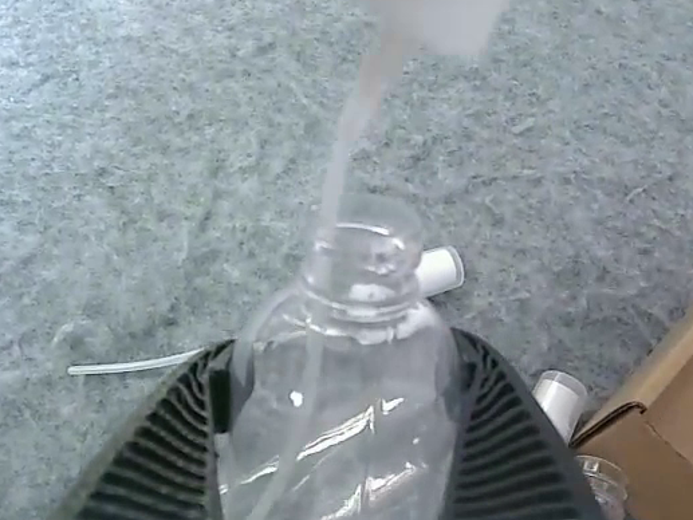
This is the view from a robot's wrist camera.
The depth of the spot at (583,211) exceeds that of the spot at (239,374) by 156 mm.
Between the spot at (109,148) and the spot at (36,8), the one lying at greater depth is the spot at (36,8).
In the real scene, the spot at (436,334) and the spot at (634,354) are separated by 157 mm, point to point.
